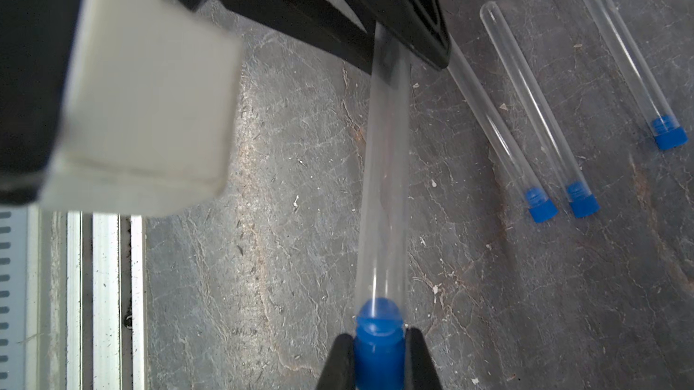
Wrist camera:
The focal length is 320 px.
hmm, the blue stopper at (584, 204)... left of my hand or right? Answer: right
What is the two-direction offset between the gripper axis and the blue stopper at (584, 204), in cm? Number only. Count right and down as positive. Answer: (14.7, 2.4)
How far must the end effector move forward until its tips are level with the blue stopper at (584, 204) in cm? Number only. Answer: 12.8
